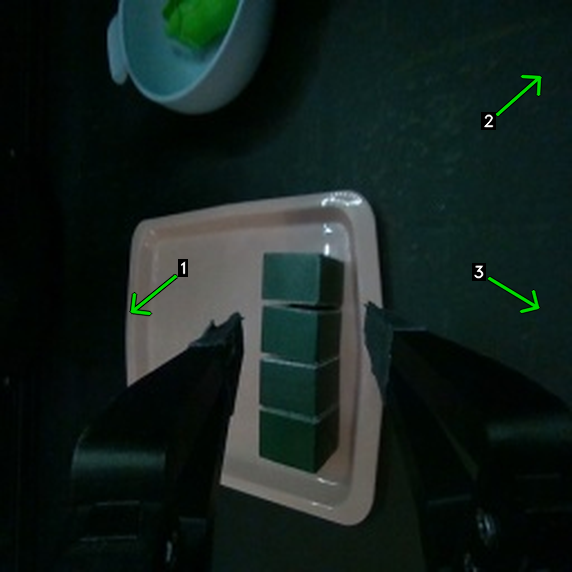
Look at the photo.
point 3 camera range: 16.9 centimeters.
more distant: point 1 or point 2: Point 1.
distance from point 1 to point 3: 28.7 centimeters.
